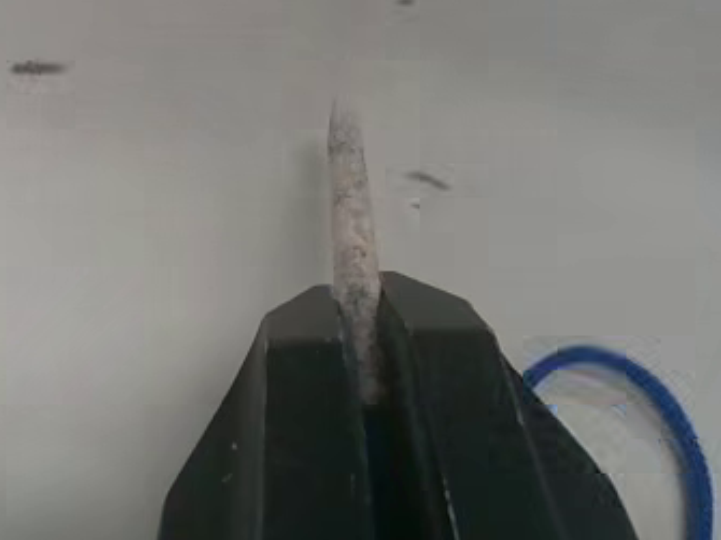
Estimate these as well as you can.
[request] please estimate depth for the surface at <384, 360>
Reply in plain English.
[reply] About 8.0 cm.
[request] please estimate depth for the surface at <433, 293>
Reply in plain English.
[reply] About 8.8 cm.
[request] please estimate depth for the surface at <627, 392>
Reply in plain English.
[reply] About 12.0 cm.
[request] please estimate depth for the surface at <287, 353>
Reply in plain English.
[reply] About 7.4 cm.
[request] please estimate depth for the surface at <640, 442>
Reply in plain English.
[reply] About 11.7 cm.
